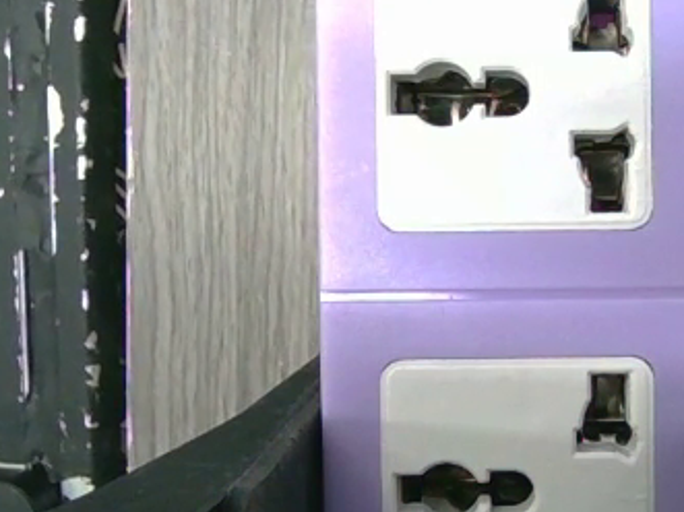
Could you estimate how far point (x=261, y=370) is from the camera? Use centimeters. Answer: 23.0 centimeters
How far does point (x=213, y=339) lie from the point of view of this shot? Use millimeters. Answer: 233 millimeters
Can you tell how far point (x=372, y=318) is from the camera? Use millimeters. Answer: 111 millimeters
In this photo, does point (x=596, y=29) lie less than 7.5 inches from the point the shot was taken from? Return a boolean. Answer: true
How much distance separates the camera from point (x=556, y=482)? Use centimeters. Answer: 10.6 centimeters
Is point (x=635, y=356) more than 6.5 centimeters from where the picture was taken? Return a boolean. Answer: true
